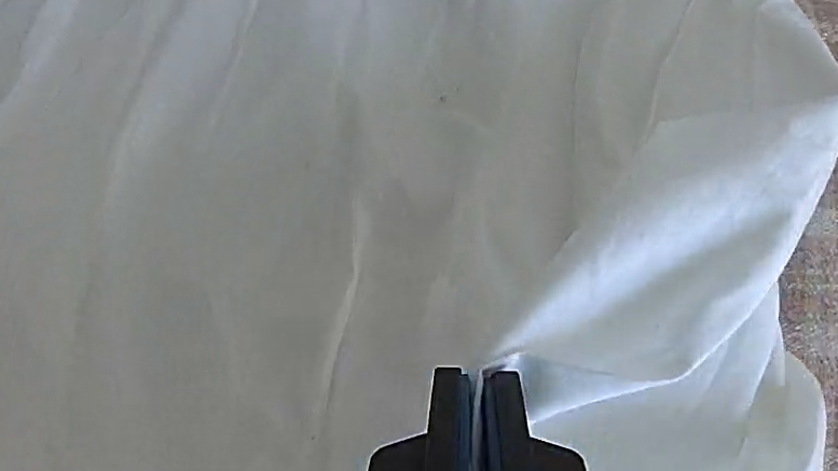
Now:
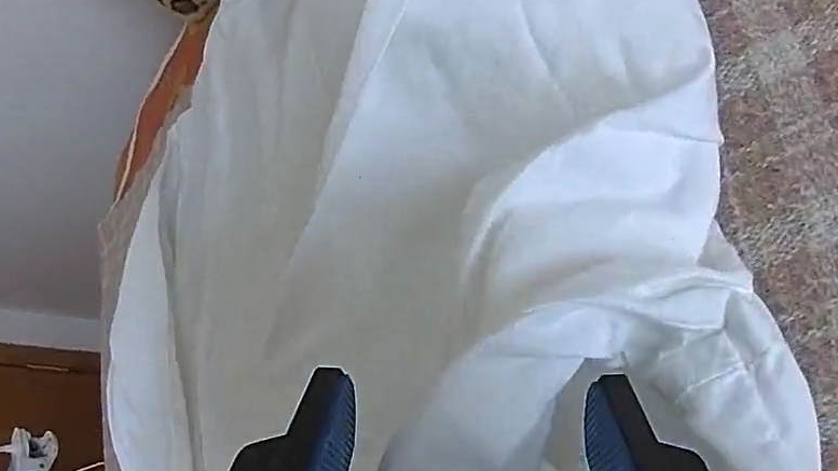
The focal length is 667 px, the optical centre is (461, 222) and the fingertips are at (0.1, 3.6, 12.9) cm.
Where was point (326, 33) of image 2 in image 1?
out of view
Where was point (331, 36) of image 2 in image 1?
out of view
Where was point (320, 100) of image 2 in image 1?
[248, 11]
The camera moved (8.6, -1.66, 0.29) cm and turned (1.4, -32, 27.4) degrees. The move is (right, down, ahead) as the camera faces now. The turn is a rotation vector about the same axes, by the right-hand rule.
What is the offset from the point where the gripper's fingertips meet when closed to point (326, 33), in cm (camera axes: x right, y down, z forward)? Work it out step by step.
Match in image 1: out of view, so can't triangulate
Depth ≈ 26.9 cm
Right of the camera ≈ -5.7 cm
Down from the camera ≈ -8.0 cm
From the fingertips = (right, down, depth) - fingertips = (-5.7, -8.0, 26.9) - (0.1, 3.6, 12.9) = (-5.8, -11.6, 14.0) cm
Between the fingers? no
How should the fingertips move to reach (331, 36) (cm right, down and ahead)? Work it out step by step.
Match in image 1: out of view, so can't triangulate
Depth ≈ 26.5 cm
Right of the camera ≈ -5.4 cm
Down from the camera ≈ -7.7 cm
From the fingertips = (right, down, depth) - fingertips = (-5.4, -7.7, 26.5) - (0.1, 3.6, 12.9) = (-5.5, -11.3, 13.6) cm
Between the fingers? no
